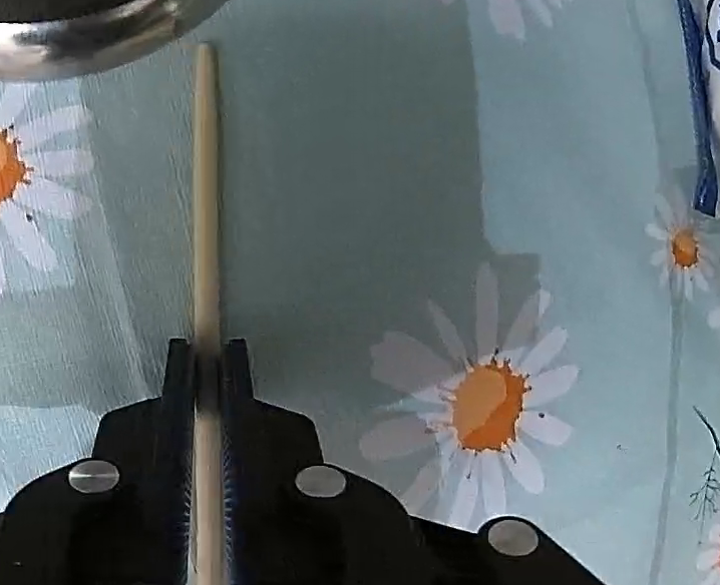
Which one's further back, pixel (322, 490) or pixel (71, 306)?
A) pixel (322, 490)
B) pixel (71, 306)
B
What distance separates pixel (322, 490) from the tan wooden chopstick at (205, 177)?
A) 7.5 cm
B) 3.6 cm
A
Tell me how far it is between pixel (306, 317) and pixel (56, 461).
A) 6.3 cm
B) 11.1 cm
A
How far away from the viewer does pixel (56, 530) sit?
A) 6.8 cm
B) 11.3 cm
A
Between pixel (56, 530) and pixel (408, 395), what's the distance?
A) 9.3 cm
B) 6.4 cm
A
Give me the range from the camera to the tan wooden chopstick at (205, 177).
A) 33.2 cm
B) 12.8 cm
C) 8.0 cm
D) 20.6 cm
B
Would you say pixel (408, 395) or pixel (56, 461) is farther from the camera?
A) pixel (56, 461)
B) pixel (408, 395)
B
